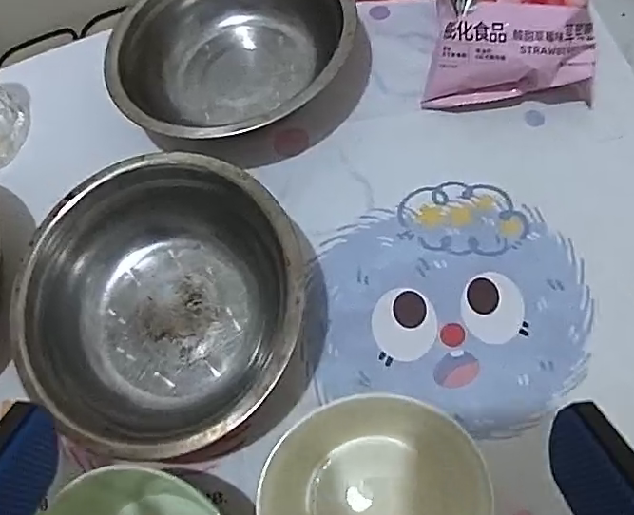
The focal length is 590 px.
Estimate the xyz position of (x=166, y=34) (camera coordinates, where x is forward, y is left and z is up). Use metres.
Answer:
(0.426, 0.118, 0.175)

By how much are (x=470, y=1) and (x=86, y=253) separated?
0.297 m

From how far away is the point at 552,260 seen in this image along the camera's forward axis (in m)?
0.345

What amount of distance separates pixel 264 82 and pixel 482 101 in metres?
0.160

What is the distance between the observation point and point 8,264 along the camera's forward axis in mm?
396

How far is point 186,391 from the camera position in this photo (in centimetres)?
34.6

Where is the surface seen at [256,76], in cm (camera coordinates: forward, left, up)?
(42.6, 4.6, 13.7)

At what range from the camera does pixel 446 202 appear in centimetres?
36.8

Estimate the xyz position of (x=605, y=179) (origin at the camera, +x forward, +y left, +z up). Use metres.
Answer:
(0.359, -0.195, 0.052)

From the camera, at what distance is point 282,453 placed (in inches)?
10.83

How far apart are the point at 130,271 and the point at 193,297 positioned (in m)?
0.050

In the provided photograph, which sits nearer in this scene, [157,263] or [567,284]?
[567,284]

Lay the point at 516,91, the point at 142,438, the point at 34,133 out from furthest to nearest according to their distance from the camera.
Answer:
the point at 34,133
the point at 516,91
the point at 142,438

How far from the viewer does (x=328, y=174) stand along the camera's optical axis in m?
0.388

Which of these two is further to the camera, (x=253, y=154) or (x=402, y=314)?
(x=253, y=154)

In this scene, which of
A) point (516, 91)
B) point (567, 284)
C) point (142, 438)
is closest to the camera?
point (142, 438)

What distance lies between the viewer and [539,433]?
31.0cm

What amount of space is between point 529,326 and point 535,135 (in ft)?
0.441

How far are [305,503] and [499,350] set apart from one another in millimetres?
143

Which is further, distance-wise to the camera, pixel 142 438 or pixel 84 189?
pixel 84 189

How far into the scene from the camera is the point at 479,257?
353 mm

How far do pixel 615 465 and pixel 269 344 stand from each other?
0.840 feet

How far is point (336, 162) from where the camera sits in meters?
0.390
